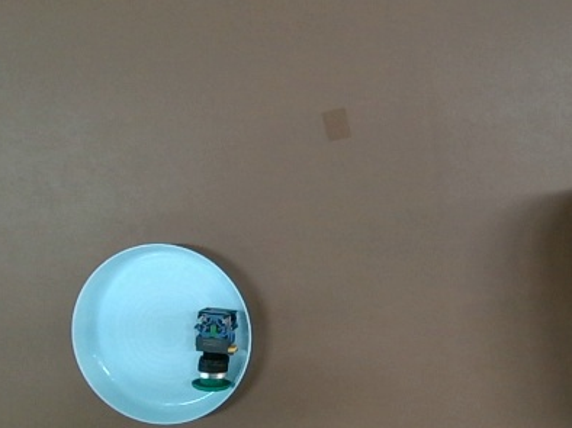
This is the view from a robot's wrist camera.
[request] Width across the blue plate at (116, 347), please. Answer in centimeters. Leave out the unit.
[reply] 18.4
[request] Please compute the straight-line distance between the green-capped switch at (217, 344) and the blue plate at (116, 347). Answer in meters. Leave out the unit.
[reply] 0.120
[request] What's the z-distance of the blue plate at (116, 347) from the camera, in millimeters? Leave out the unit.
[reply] 584
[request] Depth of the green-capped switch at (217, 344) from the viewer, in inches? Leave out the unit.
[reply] 21.5
